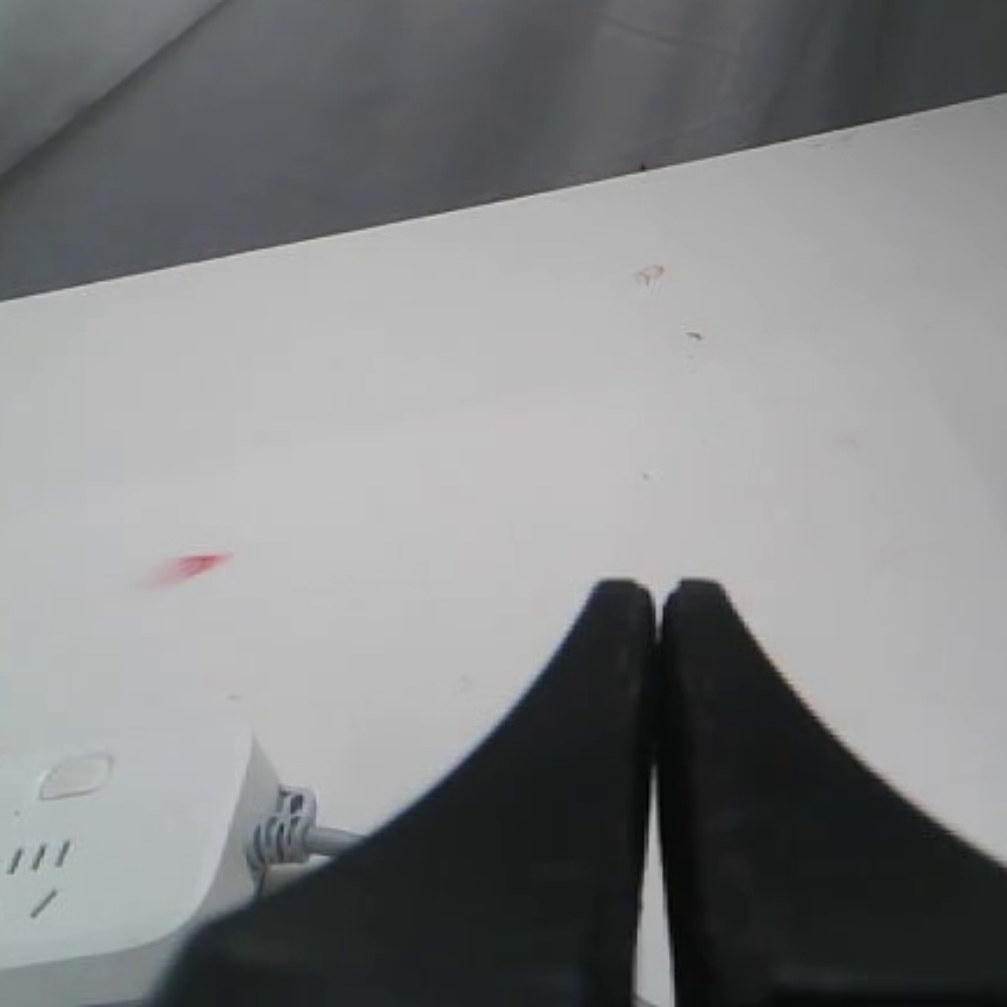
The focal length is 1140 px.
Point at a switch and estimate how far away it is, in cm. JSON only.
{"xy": [77, 775], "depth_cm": 32.0}
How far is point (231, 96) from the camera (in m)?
0.887
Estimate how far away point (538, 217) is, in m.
0.645
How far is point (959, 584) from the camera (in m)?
0.365
